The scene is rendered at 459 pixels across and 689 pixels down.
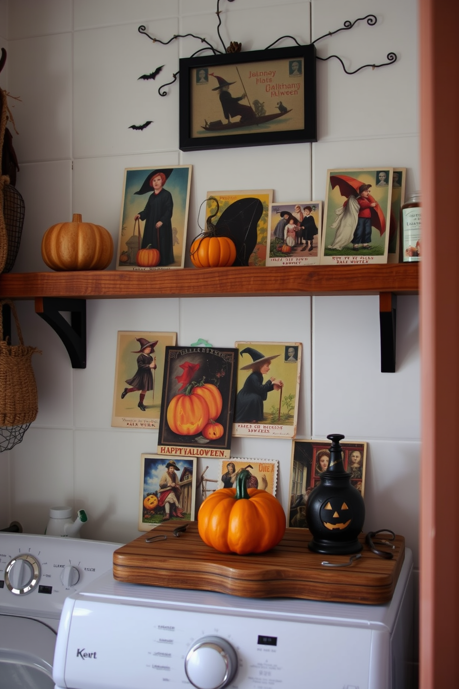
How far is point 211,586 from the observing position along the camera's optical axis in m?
1.03

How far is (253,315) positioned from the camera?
54.4 inches

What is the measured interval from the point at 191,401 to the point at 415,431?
0.49 m

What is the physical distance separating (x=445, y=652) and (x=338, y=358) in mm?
868

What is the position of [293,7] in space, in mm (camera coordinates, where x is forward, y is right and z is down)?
(1345, 139, -731)

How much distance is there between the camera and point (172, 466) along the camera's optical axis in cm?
141

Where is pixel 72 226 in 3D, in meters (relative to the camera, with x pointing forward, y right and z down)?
(1.31, -0.33, -0.25)

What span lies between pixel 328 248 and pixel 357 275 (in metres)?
0.20

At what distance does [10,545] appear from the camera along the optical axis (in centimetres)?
133

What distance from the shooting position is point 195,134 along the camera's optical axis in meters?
1.39

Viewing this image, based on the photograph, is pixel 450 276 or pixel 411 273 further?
pixel 411 273

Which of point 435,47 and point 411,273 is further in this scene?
point 411,273

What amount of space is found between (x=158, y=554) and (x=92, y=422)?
1.57ft

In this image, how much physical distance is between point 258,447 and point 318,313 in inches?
12.8

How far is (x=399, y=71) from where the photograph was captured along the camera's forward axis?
1.29m

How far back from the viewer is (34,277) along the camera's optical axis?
1306 mm

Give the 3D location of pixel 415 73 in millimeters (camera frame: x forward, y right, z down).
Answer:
(1280, 385, -559)

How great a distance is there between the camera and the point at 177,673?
936 mm

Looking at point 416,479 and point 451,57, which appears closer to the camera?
point 451,57

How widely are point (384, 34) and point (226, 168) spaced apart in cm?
43

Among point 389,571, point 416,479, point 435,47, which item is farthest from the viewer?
point 416,479

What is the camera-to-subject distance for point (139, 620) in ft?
3.19

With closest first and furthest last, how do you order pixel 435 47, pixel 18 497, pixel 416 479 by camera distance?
pixel 435 47, pixel 416 479, pixel 18 497
